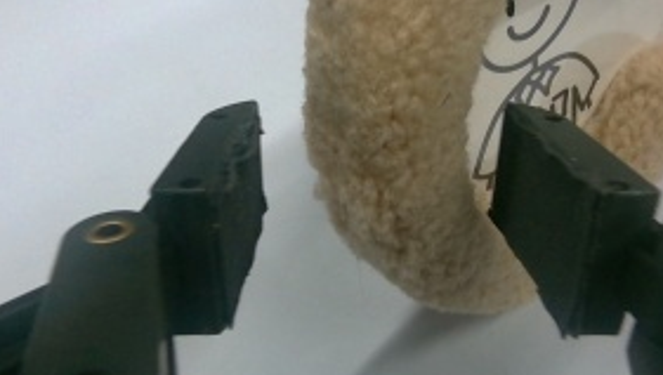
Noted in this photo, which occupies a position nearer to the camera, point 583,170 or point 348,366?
point 583,170

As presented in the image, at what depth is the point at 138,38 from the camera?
0.814 ft

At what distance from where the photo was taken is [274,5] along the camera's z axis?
0.256 metres

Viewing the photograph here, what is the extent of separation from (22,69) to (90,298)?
0.220 meters

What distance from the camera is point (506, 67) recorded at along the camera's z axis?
0.352 feet

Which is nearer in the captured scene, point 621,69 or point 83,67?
point 621,69

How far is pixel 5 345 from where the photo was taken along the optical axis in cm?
7.2

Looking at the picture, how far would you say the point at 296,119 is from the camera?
205 mm

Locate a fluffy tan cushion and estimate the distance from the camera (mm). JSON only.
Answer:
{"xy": [402, 81], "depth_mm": 83}

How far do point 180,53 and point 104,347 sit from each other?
0.201 meters

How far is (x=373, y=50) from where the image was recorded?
0.082 metres

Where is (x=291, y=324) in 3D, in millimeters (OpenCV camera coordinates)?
(-12, 40, 154)

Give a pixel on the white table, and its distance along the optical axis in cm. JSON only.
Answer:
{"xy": [24, 81], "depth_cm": 23.6}

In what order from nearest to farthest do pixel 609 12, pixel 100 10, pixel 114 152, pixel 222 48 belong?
pixel 609 12 → pixel 114 152 → pixel 222 48 → pixel 100 10

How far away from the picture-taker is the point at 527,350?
14.3 centimetres

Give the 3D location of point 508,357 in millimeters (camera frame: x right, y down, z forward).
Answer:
(49, 47, 142)

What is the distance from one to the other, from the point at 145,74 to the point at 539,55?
0.178m

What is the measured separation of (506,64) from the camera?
106 millimetres

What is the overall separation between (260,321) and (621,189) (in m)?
0.109
